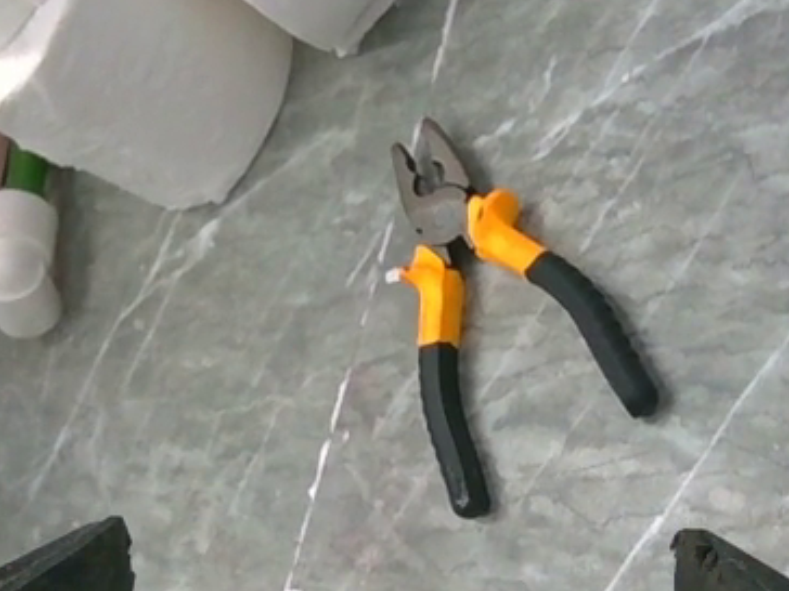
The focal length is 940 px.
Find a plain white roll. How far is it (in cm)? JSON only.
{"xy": [135, 83], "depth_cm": 36.1}
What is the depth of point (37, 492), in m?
0.471
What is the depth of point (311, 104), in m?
0.396
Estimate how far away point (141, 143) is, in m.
0.381
